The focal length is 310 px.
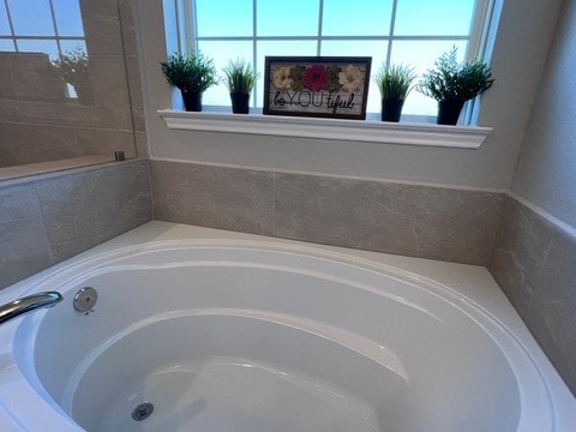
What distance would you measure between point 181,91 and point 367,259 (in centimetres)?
104

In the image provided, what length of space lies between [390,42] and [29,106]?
1.66 m

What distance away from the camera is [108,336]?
1.11m

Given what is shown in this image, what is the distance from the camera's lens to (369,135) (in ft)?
3.67

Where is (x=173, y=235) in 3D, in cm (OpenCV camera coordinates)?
(-50, 9, 137)

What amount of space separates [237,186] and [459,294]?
0.95 meters

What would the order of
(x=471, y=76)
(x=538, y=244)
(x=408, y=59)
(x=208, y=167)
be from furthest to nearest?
(x=208, y=167) > (x=408, y=59) > (x=471, y=76) > (x=538, y=244)

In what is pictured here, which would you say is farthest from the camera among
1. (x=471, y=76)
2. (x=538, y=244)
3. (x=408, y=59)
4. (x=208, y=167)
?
(x=208, y=167)

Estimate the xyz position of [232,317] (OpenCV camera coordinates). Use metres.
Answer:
(-0.22, 0.41, 1.25)

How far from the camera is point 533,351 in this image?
0.73m

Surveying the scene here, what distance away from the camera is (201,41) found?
1383mm

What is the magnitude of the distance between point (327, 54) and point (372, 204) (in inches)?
25.3

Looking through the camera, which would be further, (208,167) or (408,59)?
(208,167)

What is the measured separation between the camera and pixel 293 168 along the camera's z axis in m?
1.26

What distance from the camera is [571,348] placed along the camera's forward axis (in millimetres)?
629

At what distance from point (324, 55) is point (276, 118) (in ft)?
1.07

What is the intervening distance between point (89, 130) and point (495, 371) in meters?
1.79

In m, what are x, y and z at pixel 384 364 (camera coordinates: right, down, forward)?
(0.33, 0.51, 1.03)

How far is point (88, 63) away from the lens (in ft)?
4.49

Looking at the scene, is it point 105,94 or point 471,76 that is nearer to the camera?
point 471,76

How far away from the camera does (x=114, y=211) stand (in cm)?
129

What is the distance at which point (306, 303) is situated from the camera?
3.91ft

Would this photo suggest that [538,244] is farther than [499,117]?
No
